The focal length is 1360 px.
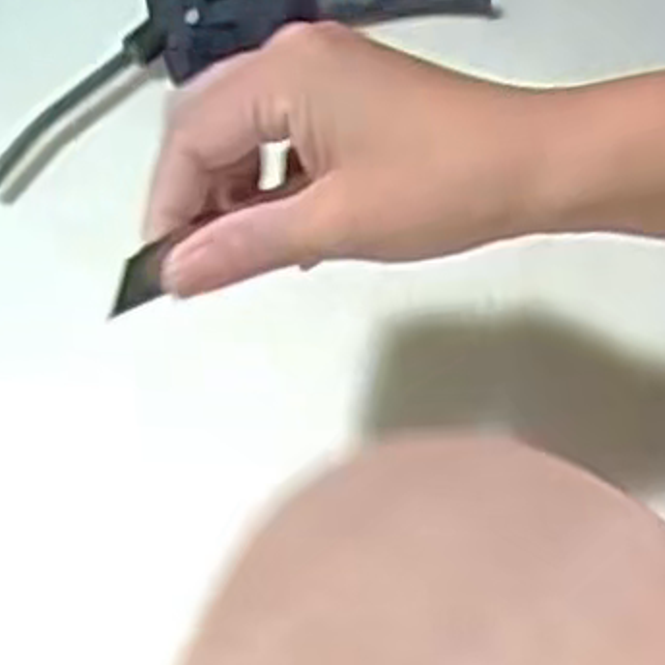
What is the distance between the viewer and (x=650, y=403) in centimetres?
51.0

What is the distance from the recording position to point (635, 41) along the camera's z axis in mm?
634

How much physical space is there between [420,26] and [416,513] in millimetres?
364

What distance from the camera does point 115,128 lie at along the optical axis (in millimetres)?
584

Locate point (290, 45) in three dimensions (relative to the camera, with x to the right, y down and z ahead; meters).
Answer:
(-0.011, -0.075, 0.361)

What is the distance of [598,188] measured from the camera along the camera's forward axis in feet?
1.202

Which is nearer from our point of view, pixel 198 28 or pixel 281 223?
pixel 281 223

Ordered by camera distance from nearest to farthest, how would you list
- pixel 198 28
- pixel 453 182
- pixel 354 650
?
pixel 354 650, pixel 453 182, pixel 198 28

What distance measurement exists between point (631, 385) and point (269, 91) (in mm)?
216

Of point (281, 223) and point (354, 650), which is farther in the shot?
point (281, 223)

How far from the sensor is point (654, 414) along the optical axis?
20.00 inches

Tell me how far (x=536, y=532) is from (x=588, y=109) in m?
0.135

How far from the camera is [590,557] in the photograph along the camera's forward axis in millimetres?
288

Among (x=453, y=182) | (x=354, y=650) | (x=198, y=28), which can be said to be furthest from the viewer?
(x=198, y=28)

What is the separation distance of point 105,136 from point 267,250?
0.221m

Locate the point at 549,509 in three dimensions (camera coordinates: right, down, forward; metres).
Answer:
(0.047, 0.039, 0.293)

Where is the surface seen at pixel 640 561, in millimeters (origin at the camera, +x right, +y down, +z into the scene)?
(67, 50, 291)

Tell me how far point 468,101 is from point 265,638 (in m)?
0.173

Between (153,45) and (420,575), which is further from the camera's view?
(153,45)

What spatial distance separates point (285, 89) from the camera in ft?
1.178

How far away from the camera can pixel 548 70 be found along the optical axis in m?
0.634

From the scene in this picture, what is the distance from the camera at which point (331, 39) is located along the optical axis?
14.27 inches
